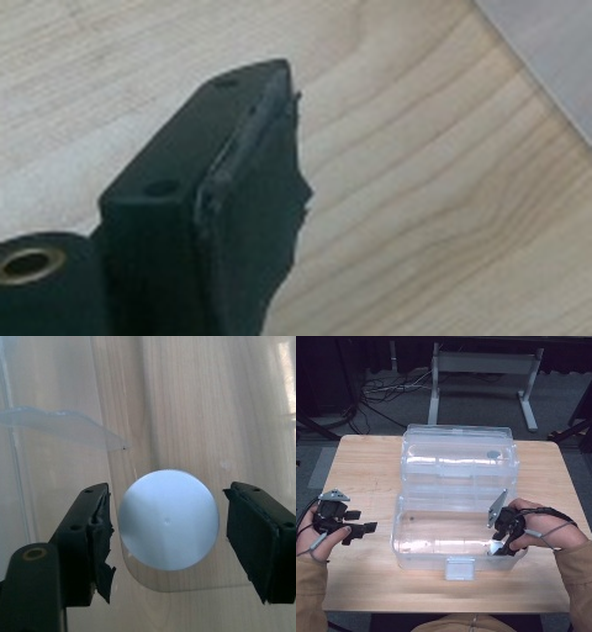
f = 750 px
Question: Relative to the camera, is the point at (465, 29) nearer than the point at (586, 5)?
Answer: no

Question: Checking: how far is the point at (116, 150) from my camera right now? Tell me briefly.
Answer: The range from the camera to the point at (116, 150) is 20.5cm.

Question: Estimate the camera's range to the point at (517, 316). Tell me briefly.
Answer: The point at (517, 316) appears at a camera distance of 18.8cm.

